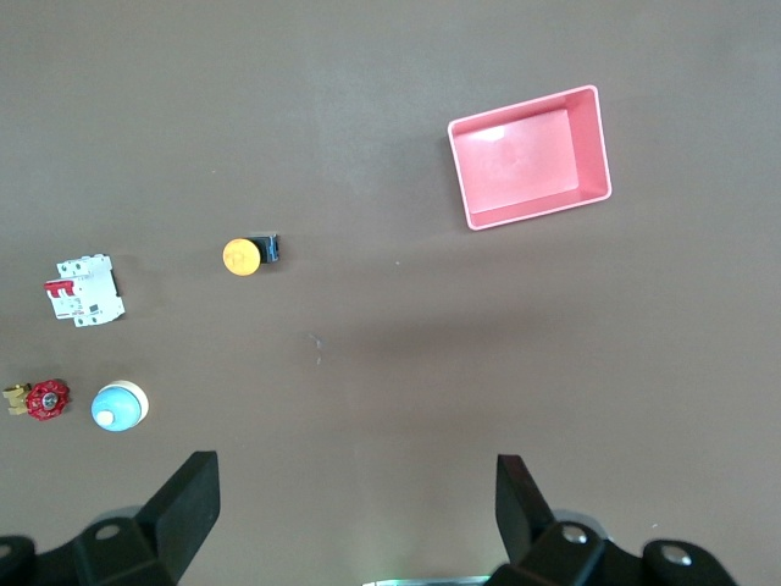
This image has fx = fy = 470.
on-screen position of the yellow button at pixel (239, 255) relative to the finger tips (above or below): above
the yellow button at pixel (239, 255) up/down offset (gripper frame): up by 6.2 cm
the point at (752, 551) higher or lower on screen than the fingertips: lower
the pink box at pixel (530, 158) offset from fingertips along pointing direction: 38.0 cm
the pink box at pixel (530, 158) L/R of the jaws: right
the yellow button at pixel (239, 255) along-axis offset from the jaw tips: 33.9 cm
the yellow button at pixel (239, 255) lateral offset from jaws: left by 14.6 cm
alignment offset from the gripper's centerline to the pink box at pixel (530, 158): right by 16.6 cm, up by 16.9 cm
